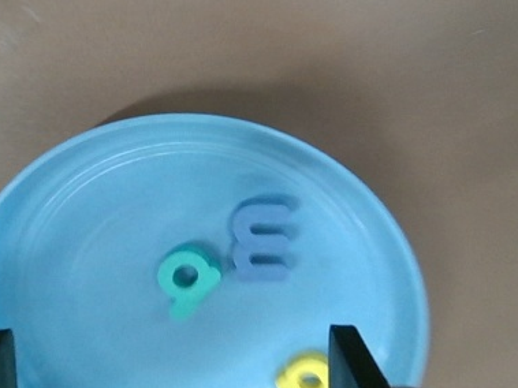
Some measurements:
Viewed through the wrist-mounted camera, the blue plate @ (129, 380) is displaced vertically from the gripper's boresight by 0.061 m down.
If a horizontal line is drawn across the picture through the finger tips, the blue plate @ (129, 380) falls below it.
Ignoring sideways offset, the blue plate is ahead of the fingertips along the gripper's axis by 0.082 m.
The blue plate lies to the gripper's left.
